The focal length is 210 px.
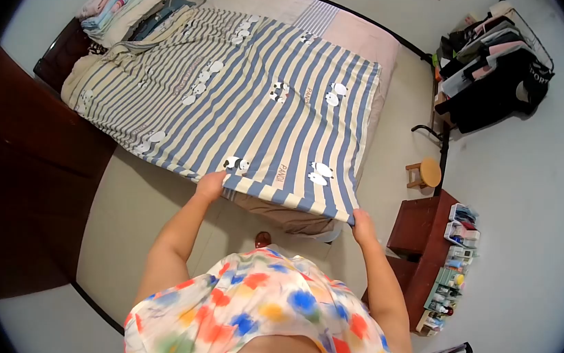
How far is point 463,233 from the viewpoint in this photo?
3.050 feet

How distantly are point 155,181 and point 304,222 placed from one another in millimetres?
993

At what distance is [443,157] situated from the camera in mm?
1556

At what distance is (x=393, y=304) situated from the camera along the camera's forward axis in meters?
0.364

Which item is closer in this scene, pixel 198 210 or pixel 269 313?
pixel 269 313

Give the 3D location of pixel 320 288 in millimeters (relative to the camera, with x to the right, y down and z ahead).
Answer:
(65, 194, 323)

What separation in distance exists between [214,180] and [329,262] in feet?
3.674

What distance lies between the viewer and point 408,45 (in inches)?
68.27

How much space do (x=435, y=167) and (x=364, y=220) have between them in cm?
118.5

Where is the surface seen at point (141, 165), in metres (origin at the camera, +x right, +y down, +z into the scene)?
(-0.937, -0.078, 1.176)

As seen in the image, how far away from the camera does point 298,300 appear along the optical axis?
0.285 meters

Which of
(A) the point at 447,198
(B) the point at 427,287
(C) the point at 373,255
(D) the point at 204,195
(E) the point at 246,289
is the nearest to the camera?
(E) the point at 246,289

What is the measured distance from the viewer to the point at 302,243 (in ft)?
4.836

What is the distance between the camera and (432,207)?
1.095 metres

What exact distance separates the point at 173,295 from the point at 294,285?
0.187 metres

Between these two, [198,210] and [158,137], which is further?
[158,137]

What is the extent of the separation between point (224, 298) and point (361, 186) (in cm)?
132.7

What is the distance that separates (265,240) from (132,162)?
3.616 feet

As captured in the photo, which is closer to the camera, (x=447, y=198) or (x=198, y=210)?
(x=198, y=210)

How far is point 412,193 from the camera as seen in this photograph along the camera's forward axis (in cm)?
149.5

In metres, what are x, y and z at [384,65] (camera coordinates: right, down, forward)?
(0.751, -0.828, 1.274)

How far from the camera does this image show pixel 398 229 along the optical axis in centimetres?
137.6

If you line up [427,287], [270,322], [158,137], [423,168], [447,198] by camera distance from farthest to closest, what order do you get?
[423,168], [447,198], [427,287], [158,137], [270,322]
